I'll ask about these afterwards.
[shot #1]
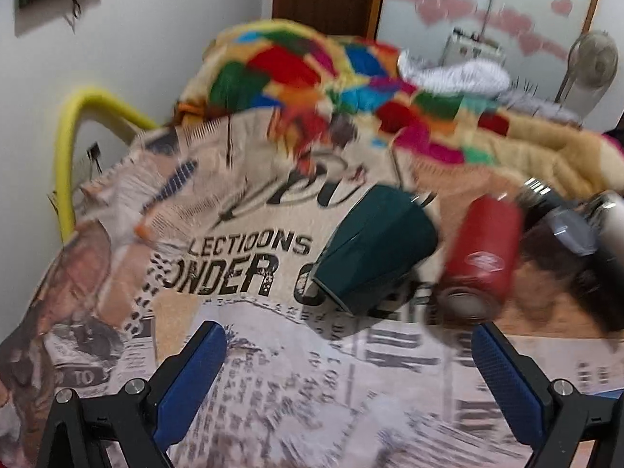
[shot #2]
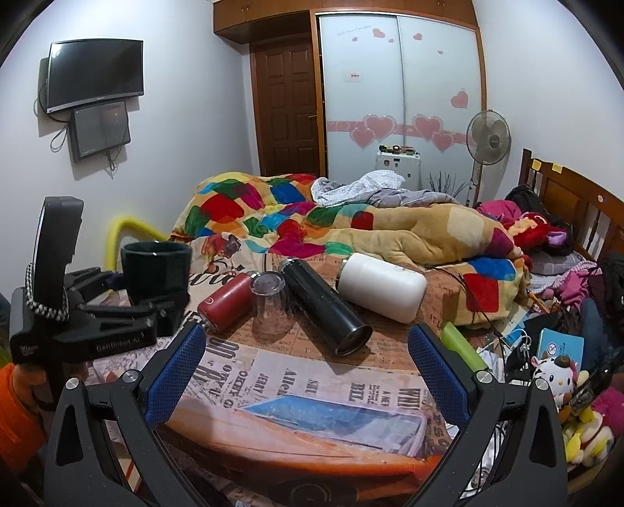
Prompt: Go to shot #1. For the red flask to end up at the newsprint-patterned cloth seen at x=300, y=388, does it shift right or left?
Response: left

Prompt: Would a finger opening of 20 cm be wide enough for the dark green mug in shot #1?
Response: yes

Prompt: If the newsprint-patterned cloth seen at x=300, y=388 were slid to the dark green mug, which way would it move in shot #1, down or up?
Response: up

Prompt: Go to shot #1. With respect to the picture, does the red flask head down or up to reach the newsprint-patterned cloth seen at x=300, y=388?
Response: down

